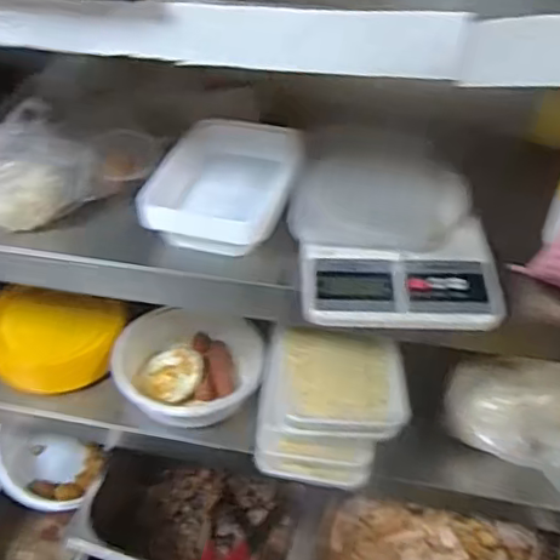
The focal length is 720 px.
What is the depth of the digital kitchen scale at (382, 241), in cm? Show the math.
Edges: (288, 228), (485, 230)
True span ≈ 17.5 cm
Span in the image = sqrt((485 - 288)^2 + (230 - 228)^2) = 197 px
Distance from the camera = focal length * true span / span in the image = 720 * 17.5 / 197 = 64.0 cm
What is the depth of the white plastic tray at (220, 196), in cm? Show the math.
Edges: (137, 193), (290, 193)
True span ≈ 14.6 cm
Span in the image = 290 - 137 = 153 px
Distance from the camera = focal length * true span / span in the image = 720 * 14.6 / 153 = 68.7 cm
